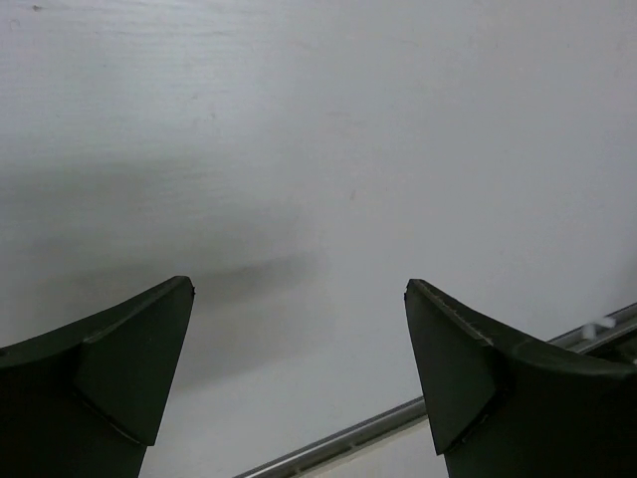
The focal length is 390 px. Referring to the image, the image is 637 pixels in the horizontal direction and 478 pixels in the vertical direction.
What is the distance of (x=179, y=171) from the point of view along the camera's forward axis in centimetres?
18.8

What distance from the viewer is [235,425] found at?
26.4 cm

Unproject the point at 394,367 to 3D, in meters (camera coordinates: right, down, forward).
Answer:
(0.070, 0.104, 0.324)

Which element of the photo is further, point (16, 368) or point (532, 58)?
point (532, 58)

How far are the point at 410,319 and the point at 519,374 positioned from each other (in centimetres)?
7.8

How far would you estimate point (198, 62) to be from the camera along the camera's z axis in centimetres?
17.4

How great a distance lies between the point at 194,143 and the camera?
18.6cm

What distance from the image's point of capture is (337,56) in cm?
20.4

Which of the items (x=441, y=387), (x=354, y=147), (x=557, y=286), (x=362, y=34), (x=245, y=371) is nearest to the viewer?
(x=441, y=387)

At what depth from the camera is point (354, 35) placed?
0.670 ft

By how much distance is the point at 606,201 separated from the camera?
15.16 inches

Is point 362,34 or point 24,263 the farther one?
point 362,34

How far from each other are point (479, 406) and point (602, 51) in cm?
34.2

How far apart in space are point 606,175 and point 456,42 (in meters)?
0.241

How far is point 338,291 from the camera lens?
26.3 centimetres

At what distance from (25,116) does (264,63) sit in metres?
0.104

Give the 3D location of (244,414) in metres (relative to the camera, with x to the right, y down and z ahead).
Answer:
(-0.045, 0.117, 0.264)

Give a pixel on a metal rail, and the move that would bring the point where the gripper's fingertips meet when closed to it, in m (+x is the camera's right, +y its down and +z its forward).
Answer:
(348, 438), offset (0.038, 0.153, 0.188)
